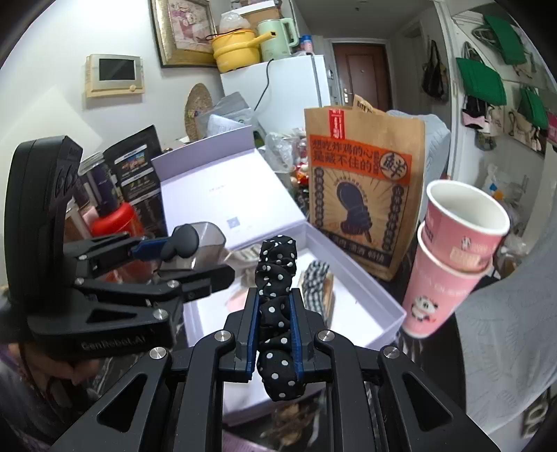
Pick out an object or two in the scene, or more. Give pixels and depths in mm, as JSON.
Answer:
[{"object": "black polka-dot scrunchie", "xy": [275, 278], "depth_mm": 116}, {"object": "card", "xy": [329, 294], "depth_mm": 248}]

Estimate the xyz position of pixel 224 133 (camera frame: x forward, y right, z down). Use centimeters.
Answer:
(39.9, -10.3, -21.6)

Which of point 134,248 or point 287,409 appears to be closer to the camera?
point 134,248

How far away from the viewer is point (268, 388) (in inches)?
3.10

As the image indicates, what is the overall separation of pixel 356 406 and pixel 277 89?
3.490 ft

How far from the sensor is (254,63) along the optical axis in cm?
77.4

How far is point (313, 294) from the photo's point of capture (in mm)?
215

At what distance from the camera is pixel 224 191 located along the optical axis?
1.247 feet

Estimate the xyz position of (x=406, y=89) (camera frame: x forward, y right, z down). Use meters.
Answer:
(2.040, 1.857, -2.088)

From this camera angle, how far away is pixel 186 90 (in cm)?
72.3

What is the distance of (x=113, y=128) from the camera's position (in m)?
0.445

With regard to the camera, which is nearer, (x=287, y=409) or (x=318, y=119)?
(x=287, y=409)

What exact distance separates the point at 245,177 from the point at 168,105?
1.937 ft

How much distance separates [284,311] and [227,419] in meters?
0.151

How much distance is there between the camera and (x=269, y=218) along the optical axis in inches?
13.78

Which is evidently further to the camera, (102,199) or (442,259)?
(102,199)

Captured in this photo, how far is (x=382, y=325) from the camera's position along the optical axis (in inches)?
8.98

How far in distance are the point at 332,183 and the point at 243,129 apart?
0.249 meters
